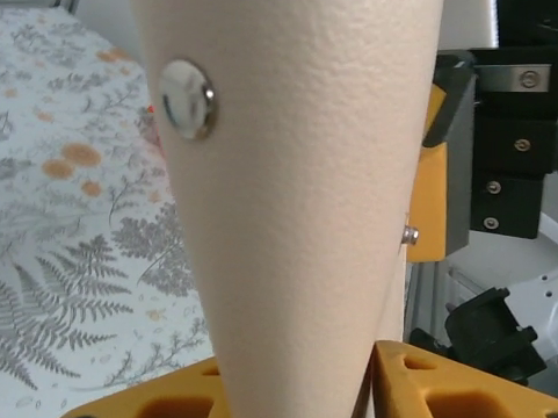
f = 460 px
From the viewpoint of this photo, the point at 399,206 is 5.9 cm away.
The point at 73,375 appears at a camera distance of 34.0 cm.
The camera's distance to the point at 29,231 comes out to 41.2 cm.
From the viewpoint of this photo, the point at 15,73 is 56.7 cm away.
Measured in 3D, the distance from the point at 494,152 to the point at 15,73 is 58.7 cm.
The point at 73,375 lies at a distance from the point at 171,390 of about 31.0 cm.
A string stretched from the point at 399,206 to the point at 29,231 would measure 42.3 cm.
